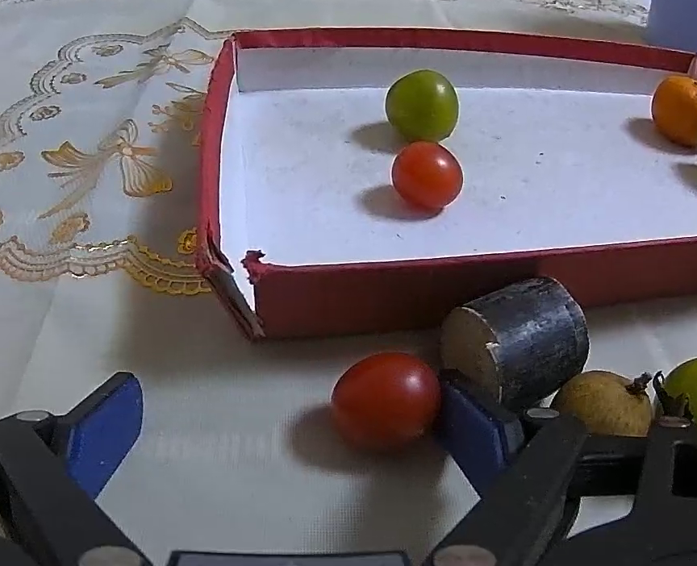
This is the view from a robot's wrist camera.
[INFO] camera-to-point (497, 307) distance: 15 cm
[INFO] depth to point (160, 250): 21 cm
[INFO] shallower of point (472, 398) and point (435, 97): point (472, 398)
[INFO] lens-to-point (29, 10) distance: 45 cm
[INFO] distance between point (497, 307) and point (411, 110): 14 cm
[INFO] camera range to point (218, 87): 25 cm
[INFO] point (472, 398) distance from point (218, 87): 18 cm
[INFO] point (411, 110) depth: 26 cm
